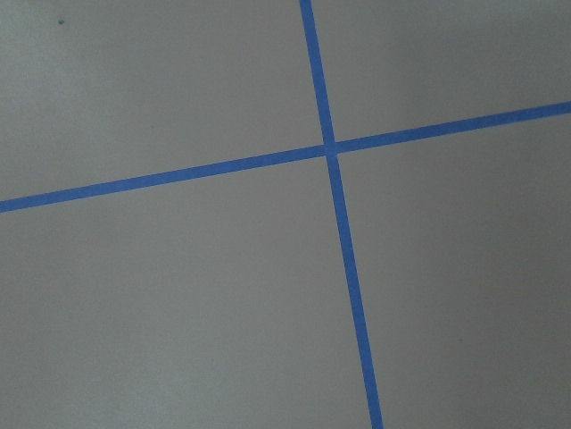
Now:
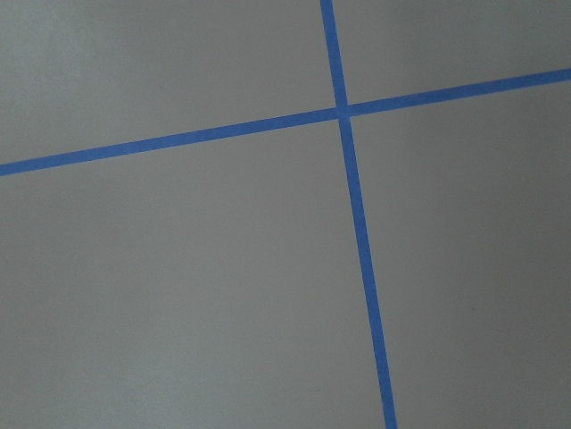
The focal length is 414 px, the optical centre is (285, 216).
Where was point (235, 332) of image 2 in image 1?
[228, 365]
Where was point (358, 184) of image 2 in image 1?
[346, 218]
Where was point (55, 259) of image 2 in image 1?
[49, 295]
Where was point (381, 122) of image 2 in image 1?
[368, 158]
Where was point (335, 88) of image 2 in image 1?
[322, 125]
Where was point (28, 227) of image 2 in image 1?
[22, 264]
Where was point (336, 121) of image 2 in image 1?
[324, 157]
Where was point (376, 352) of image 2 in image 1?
[366, 382]
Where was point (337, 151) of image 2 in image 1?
[326, 186]
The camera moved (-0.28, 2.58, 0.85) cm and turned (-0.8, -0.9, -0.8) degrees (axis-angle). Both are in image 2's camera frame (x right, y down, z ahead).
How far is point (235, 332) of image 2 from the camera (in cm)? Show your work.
Match in image 1: (228, 365)
Lens distortion: small
Without the rotation = (228, 365) rotated by (0.8, 0.9, 0.8) degrees = (233, 357)
Parallax in y = 357 - 332 = 25 px
Pixels from centre = 357 - 216 = 141 px
Depth = (focal length * move down - pixels from centre * move ahead) / parallax = (414 * 2.58 - 141 * 0.85) / 25 = (1068.12 - 119.85) / 25 = 948.27 / 25 = 37.9 cm
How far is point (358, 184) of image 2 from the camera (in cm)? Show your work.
Match in image 1: (346, 218)
Lens distortion: small
Without the rotation = (346, 218) rotated by (0.8, 0.9, 0.8) degrees = (353, 213)
Parallax in y = 213 - 184 = 29 px
Pixels from centre = 213 - 216 = -3 px
Depth = (focal length * move down - pixels from centre * move ahead) / parallax = (414 * 2.58 - (-3) * 0.85) / 29 = (1068.12 - (-2.55)) / 29 = 1070.67 / 29 = 36.9 cm
